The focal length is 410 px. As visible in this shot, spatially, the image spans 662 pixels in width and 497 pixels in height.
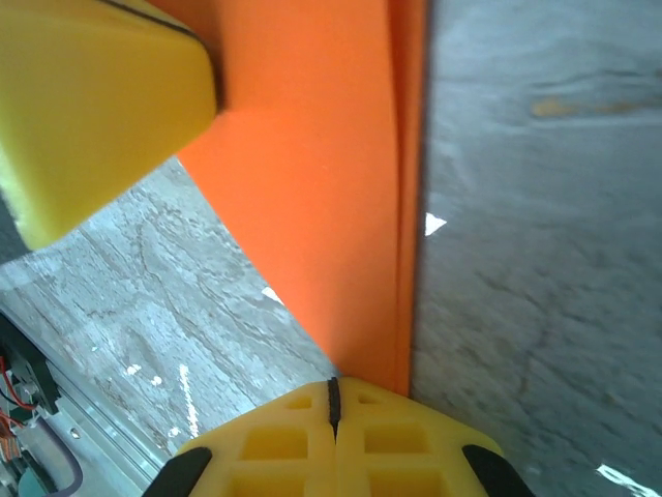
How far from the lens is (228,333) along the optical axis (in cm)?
11.6

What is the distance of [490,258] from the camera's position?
0.06m

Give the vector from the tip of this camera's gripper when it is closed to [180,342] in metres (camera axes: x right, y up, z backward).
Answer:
(-0.054, 0.003, -0.046)

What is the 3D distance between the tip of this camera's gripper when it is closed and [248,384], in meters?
0.04

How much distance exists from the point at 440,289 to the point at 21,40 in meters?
0.07

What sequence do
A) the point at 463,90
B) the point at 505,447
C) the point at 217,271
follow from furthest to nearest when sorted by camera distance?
the point at 217,271 → the point at 505,447 → the point at 463,90

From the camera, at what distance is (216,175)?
8.8 centimetres

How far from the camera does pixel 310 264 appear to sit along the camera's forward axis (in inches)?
3.22

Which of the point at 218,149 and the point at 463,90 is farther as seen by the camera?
the point at 218,149

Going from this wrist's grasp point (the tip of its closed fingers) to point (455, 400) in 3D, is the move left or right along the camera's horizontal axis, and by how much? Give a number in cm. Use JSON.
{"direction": "right", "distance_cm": 2.2}

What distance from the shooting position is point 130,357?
178 mm

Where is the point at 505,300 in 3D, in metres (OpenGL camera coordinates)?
(0.026, -0.008, -0.061)

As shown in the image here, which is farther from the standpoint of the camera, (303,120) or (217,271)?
(217,271)

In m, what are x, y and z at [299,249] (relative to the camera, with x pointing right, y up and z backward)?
(-0.007, 0.000, -0.082)

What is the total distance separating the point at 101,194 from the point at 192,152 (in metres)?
0.03

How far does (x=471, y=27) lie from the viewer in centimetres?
4.9

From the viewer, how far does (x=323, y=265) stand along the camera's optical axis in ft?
0.26

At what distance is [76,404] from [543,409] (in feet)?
1.11

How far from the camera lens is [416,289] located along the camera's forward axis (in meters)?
0.07

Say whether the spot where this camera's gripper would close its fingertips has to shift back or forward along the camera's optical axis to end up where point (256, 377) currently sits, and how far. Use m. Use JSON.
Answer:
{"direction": "forward", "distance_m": 0.024}

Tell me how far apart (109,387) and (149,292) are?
12.2 centimetres

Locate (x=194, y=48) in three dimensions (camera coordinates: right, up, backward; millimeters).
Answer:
(-24, 35, -69)

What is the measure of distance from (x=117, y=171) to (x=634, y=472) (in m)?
0.09

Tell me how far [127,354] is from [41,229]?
137mm

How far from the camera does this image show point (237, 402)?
0.13 m

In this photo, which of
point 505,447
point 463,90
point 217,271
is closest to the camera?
point 463,90
